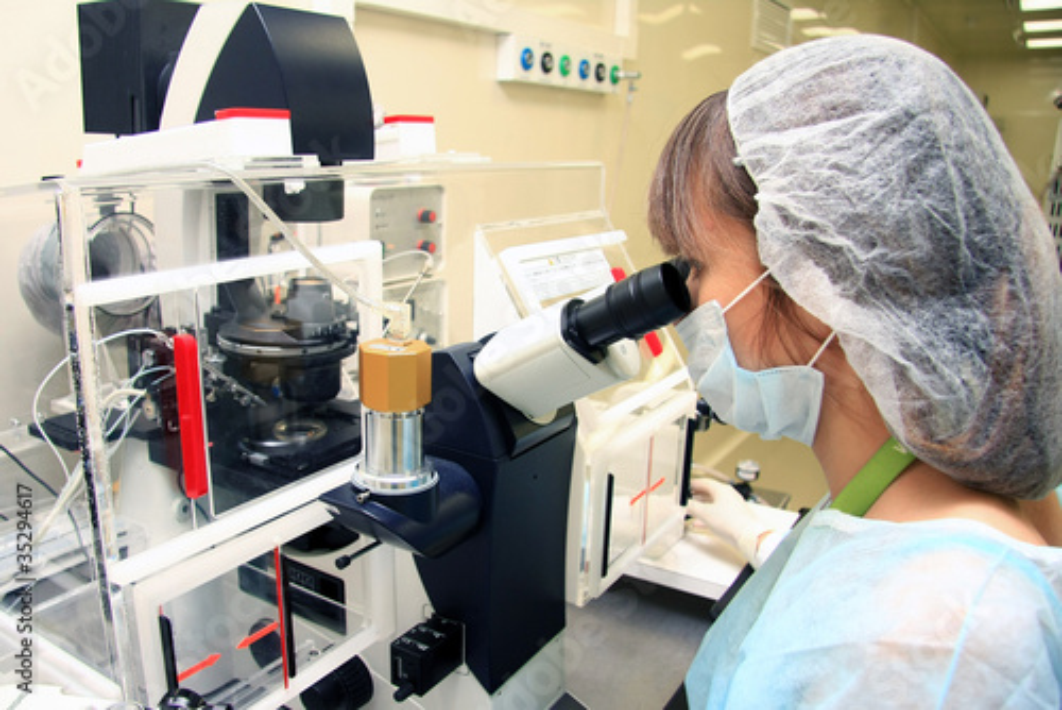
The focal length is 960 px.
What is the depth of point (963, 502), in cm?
77.1
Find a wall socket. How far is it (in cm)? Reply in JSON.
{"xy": [555, 64], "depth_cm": 182.2}
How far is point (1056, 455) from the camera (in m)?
0.762
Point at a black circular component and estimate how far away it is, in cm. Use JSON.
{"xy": [627, 309], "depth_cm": 77.9}
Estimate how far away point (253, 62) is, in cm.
85.6
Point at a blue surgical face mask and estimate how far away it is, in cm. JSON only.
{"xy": [748, 387], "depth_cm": 85.6}
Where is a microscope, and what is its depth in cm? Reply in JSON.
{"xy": [489, 470], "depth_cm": 86.7}
